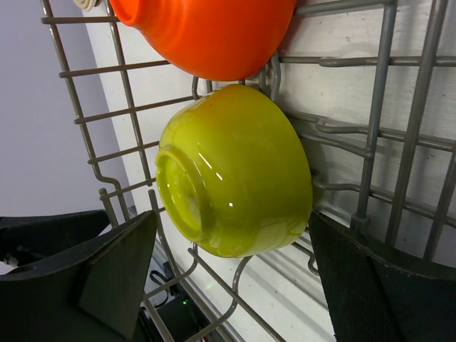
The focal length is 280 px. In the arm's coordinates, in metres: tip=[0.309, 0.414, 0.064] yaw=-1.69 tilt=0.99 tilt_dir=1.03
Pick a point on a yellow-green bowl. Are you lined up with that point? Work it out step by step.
Yellow-green bowl: at (235, 183)
Going straight down, the gripper lands at: (231, 209)
Gap right in the picture ≈ 0.004 m
Gap up in the picture ≈ 0.018 m
Picture right, in the arm's axes = (cos(yaw), sin(yaw)) = (cos(-1.69), sin(-1.69)) = (-0.119, -0.993)
Picture up, in the arm's axes = (-sin(yaw), cos(yaw)) = (0.993, -0.119)
Move = gap right × picture right + gap up × picture up = 0.004 × (-0.119, -0.993) + 0.018 × (0.993, -0.119) = (0.017, -0.006) m
Target = tip + move = (0.309, 0.414) + (0.017, -0.006) = (0.326, 0.408) m
Distance to move = √(0.017² + (-0.006)²) = 0.018 m
Lined up (within 0.02 m)? 0.018 < 0.02, so yes
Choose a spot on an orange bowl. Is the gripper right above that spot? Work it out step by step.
Orange bowl: at (217, 39)
Going straight down, the gripper lands at: (231, 209)
Gap right in the picture ≈ -0.021 m
Gap up in the picture ≈ 0.080 m
Picture right, in the arm's axes = (cos(yaw), sin(yaw)) = (cos(-1.69), sin(-1.69)) = (-0.119, -0.993)
Picture up, in the arm's axes = (-sin(yaw), cos(yaw)) = (0.993, -0.119)
Move = gap right × picture right + gap up × picture up = -0.021 × (-0.119, -0.993) + 0.080 × (0.993, -0.119) = (0.082, 0.011) m
Target = tip + move = (0.309, 0.414) + (0.082, 0.011) = (0.391, 0.425) m
Distance to move = √(0.082² + 0.011²) = 0.083 m
Lined up (within 0.02 m)? 0.083 ≥ 0.02, so no
